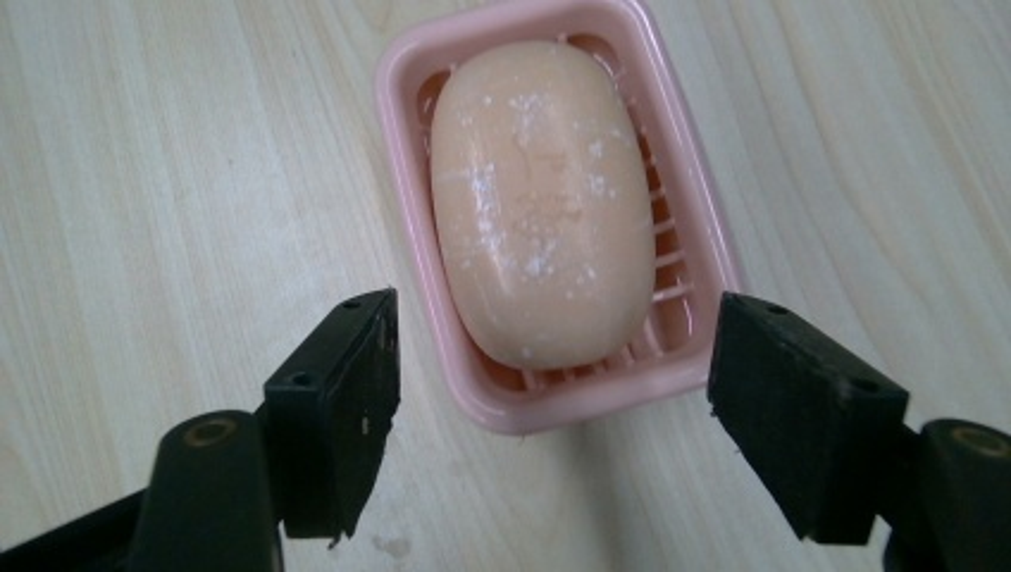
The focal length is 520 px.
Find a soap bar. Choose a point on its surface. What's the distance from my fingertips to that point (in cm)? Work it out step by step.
Where the fingertips would meet: pixel (545, 315), depth ~ 11.2 cm
Soap bar: pixel (542, 201), depth ~ 13.3 cm
Forward = object depth - fingertip depth = 13.3 - 11.2 = 2.1 cm
Right of the fingertips ~ 0.1 cm
Down from the fingertips ~ -2.8 cm
Distance = sqrt(forward**2 + right**2 + down**2) = sqrt(2.1**2 + 0.1**2 + (-2.8)**2) = 3.5 cm
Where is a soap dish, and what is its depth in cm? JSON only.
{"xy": [408, 144], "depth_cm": 14.8}
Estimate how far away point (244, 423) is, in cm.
6.7
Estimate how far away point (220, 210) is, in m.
0.183
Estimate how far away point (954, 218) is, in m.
0.171
